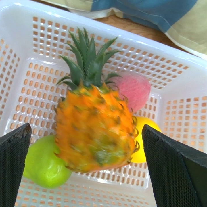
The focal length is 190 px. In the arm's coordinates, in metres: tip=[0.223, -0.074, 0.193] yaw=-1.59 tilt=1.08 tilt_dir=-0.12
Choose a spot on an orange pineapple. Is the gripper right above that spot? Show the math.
Orange pineapple: at (95, 125)
Spot straight below the gripper: (76, 132)
Offset right in the picture ≈ 0.019 m
Offset up in the picture ≈ 0.007 m
Picture right, in the arm's axes = (cos(yaw), sin(yaw)) = (cos(-1.59), sin(-1.59)) = (-0.019, -1.000)
Picture up, in the arm's axes = (-sin(yaw), cos(yaw)) = (1.000, -0.019)
Move = offset right × picture right + offset up × picture up = 0.019 × (-0.019, -1.000) + 0.007 × (1.000, -0.019) = (0.007, -0.019) m
Goal = tip + move = (0.223, -0.074) + (0.007, -0.019) = (0.230, -0.093) m
Length of the move = √(0.007² + (-0.019)²) = 0.02025 m
Lined up (within 0.02 m)? 0.02025 ≥ 0.02, so no
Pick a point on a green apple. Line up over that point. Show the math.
Green apple: at (43, 166)
Spot straight below the gripper: (76, 132)
Offset right in the picture ≈ -0.035 m
Offset up in the picture ≈ -0.043 m
Picture right, in the arm's axes = (cos(yaw), sin(yaw)) = (cos(-1.59), sin(-1.59)) = (-0.019, -1.000)
Picture up, in the arm's axes = (-sin(yaw), cos(yaw)) = (1.000, -0.019)
Move = offset right × picture right + offset up × picture up = -0.035 × (-0.019, -1.000) + (-0.043) × (1.000, -0.019) = (-0.042, 0.036) m
Goal = tip + move = (0.223, -0.074) + (-0.042, 0.036) = (0.181, -0.038) m
Length of the move = √((-0.042)² + 0.036²) = 0.055 m
Lined up to begin with (within 0.02 m)? 0.055 ≥ 0.02, so no
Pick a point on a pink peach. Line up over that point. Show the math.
Pink peach: at (134, 88)
Spot straight below the gripper: (76, 132)
Offset right in the picture ≈ 0.099 m
Offset up in the picture ≈ 0.074 m
Picture right, in the arm's axes = (cos(yaw), sin(yaw)) = (cos(-1.59), sin(-1.59)) = (-0.019, -1.000)
Picture up, in the arm's axes = (-sin(yaw), cos(yaw)) = (1.000, -0.019)
Move = offset right × picture right + offset up × picture up = 0.099 × (-0.019, -1.000) + 0.074 × (1.000, -0.019) = (0.072, -0.100) m
Goal = tip + move = (0.223, -0.074) + (0.072, -0.100) = (0.295, -0.174) m
Length of the move = √(0.072² + (-0.100)²) = 0.123 m
Lined up to begin with (within 0.02 m)? 0.123 ≥ 0.02, so no
